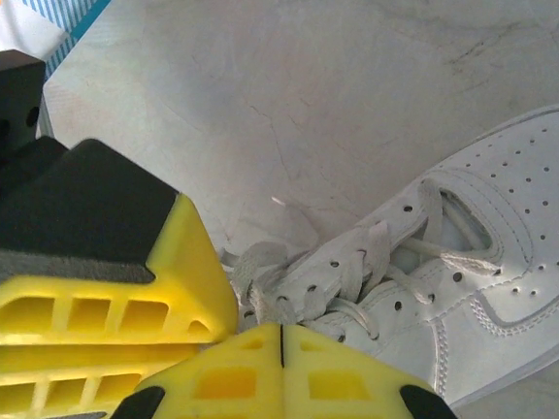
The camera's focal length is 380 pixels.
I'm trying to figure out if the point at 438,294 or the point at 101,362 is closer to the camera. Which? The point at 101,362 is closer.
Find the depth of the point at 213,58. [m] Maybe 0.366 meters.
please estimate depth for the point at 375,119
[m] It's roughly 0.260 meters from the lens.
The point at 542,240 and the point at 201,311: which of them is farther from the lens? The farther one is the point at 542,240.
